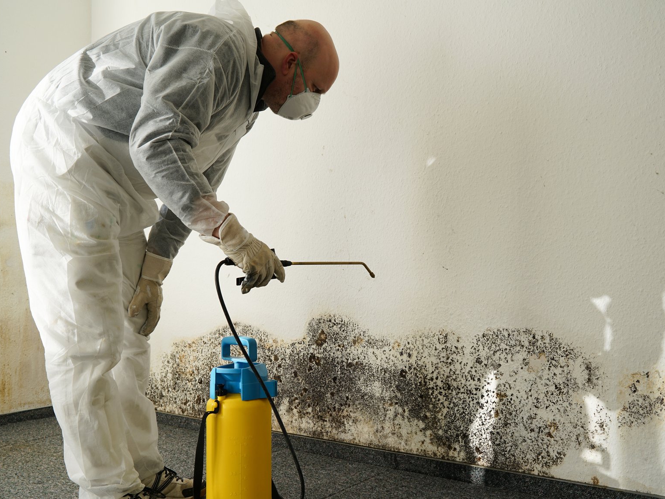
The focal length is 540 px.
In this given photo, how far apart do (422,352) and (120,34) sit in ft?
4.17

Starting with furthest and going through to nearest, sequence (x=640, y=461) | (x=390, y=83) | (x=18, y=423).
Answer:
(x=18, y=423), (x=390, y=83), (x=640, y=461)

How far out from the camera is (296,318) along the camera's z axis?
2.05 m

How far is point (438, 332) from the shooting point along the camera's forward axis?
5.78 feet

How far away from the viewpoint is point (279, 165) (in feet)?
6.96

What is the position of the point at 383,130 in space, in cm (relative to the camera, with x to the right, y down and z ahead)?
(18, -42, 190)

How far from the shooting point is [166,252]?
1555 millimetres

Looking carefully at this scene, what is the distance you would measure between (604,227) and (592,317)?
0.25 metres

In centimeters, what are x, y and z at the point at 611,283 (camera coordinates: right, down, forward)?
(77, 9, 150)

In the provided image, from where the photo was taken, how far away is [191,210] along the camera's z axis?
3.80 ft

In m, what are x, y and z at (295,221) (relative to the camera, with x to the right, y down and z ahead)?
(-0.14, -0.11, 2.07)

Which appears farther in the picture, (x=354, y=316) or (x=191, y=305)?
(x=191, y=305)

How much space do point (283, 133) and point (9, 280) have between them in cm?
139

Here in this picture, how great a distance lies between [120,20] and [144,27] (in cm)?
157

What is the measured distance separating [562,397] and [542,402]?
0.06 meters

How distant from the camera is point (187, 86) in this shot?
1142 millimetres

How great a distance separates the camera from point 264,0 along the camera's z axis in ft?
7.15

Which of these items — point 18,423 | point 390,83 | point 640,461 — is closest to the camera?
point 640,461

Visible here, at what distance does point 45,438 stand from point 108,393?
1.16 m

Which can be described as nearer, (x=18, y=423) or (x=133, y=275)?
(x=133, y=275)

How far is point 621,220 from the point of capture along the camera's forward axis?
1.50 metres

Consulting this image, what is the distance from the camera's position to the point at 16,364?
93.5 inches

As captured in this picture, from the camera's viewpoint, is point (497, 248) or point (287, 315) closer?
point (497, 248)
